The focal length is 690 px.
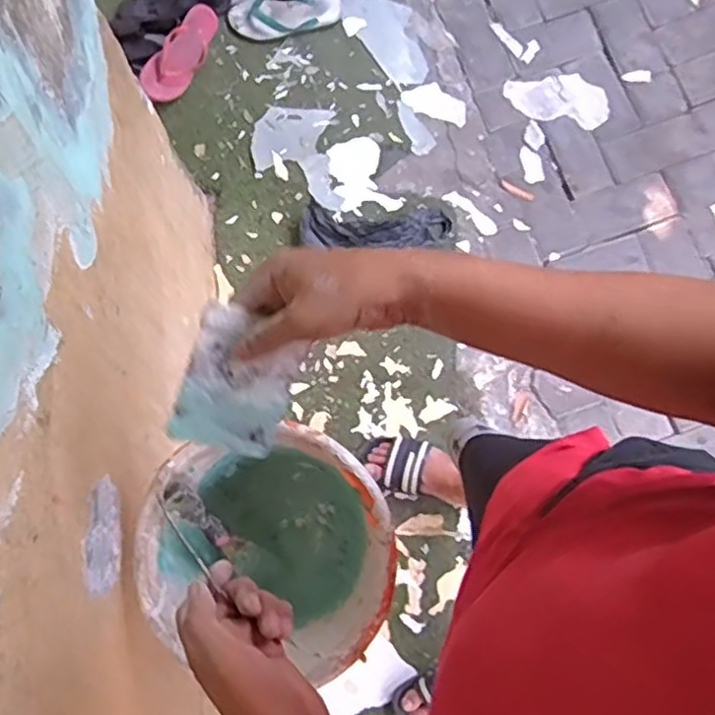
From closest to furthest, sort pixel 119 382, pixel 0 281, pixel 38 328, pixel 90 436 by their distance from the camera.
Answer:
pixel 0 281, pixel 38 328, pixel 90 436, pixel 119 382

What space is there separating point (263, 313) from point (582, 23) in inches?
58.16

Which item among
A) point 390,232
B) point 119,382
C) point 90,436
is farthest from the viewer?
point 390,232

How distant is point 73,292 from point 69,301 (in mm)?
15

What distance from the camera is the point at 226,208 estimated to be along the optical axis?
4.831ft

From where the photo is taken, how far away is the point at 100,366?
0.683 metres

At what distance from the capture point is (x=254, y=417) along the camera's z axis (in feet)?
1.688

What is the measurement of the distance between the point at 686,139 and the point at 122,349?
1.379m

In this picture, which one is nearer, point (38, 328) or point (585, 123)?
point (38, 328)

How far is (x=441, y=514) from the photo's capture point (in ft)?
4.725

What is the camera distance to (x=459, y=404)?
1490mm

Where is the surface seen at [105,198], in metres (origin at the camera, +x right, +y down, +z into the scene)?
(-0.285, -0.180, 0.752)

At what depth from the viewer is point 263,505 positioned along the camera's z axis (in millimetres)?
797

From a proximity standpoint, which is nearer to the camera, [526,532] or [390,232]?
[526,532]

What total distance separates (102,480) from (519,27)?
1.471 metres

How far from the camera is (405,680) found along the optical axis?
141.1cm

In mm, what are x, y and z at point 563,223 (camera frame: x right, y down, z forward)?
(445, -296, 1558)

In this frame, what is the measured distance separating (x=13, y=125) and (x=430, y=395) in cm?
106.6

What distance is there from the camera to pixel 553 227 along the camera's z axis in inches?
61.13

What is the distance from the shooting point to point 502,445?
91.4cm

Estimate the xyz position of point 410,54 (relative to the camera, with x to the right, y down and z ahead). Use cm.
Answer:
(11.8, -69.6, 158.2)

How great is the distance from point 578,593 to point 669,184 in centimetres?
142.5

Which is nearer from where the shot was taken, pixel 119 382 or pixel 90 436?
pixel 90 436
